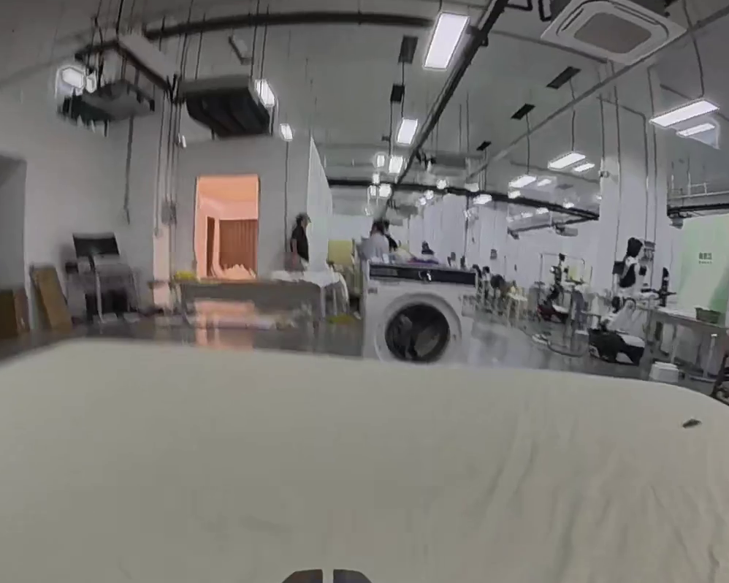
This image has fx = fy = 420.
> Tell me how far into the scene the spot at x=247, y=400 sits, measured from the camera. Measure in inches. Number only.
26.6
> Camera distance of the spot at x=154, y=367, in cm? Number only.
85.4
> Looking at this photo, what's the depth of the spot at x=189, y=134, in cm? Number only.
693.8
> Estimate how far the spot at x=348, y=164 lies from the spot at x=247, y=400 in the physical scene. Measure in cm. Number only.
817.5
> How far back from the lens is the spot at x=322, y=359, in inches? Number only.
41.1
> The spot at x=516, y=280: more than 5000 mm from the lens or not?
Yes
